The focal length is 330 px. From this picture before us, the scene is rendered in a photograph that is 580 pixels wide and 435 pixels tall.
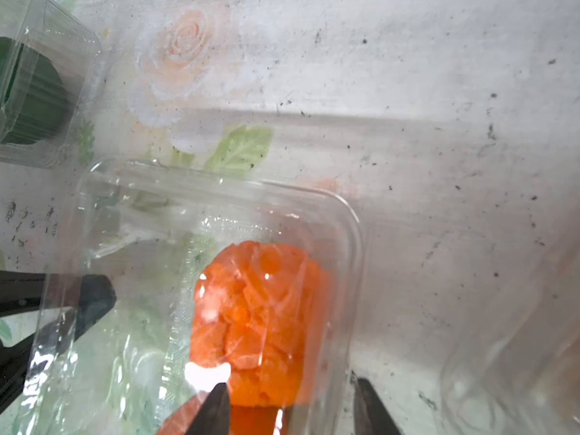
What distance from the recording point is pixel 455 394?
0.138m

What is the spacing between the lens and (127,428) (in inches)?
8.18

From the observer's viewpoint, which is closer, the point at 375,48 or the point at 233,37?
the point at 375,48

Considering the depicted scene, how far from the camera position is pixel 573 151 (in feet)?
0.420

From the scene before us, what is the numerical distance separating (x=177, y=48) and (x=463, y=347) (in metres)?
0.233

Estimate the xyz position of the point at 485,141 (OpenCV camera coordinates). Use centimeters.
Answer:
(8.4, -3.1, 14.1)

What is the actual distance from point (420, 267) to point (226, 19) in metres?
0.179

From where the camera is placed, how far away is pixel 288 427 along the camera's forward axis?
0.471ft

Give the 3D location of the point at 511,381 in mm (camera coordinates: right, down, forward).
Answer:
(87, 60, 130)

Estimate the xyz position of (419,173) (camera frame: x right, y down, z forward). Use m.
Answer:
(0.059, -0.019, 0.151)

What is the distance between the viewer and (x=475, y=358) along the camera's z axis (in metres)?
0.136

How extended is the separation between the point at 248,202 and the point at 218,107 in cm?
6.2

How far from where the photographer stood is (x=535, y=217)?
13.1 cm

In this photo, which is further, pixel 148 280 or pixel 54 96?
pixel 54 96

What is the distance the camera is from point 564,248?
0.126m

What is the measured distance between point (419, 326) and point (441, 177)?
6.2cm

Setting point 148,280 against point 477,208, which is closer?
point 477,208

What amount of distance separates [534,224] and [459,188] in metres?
0.030

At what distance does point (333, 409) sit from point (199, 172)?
14.2 cm

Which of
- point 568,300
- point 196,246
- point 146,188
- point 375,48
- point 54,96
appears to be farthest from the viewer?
point 54,96

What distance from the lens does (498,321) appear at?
0.438 ft

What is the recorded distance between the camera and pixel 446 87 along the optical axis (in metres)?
0.149

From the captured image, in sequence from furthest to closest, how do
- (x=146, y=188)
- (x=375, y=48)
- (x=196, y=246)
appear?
(x=146, y=188) → (x=196, y=246) → (x=375, y=48)
